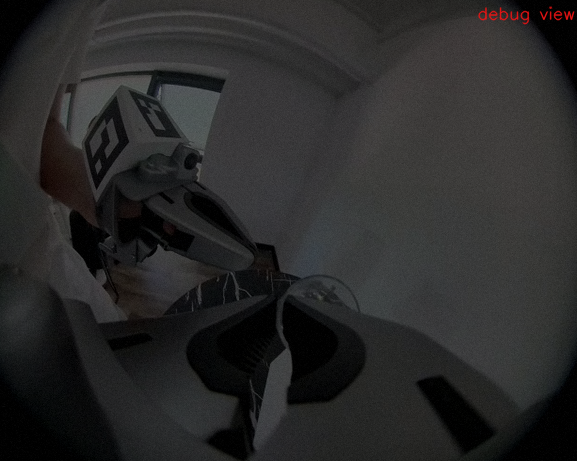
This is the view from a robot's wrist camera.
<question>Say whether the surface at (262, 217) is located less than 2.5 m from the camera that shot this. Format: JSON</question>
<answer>{"result": true}</answer>
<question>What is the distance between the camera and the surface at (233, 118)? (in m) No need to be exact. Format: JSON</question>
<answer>{"result_m": 1.0}</answer>
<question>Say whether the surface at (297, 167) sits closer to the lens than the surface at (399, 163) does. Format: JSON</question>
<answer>{"result": false}</answer>
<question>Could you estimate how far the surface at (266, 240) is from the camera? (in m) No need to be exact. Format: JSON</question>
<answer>{"result_m": 1.9}</answer>
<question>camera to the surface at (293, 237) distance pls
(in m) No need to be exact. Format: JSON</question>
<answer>{"result_m": 1.5}</answer>
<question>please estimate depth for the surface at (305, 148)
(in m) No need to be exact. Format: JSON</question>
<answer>{"result_m": 1.3}</answer>
